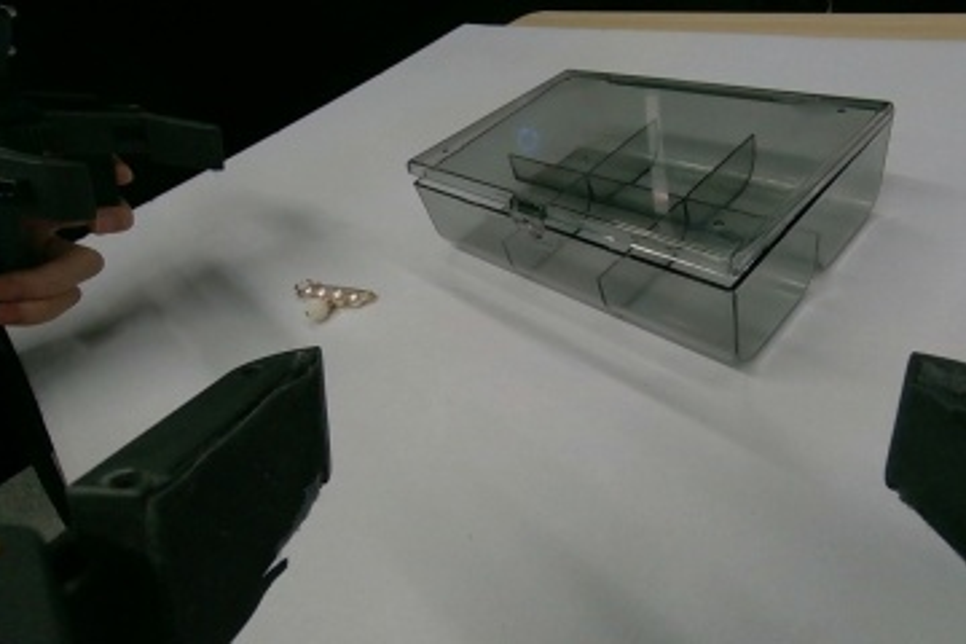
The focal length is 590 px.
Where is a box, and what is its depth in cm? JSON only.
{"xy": [578, 189], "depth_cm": 30.6}
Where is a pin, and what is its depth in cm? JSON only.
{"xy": [323, 296], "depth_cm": 31.9}
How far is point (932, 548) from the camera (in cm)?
15.7
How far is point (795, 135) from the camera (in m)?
0.263
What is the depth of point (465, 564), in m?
0.190
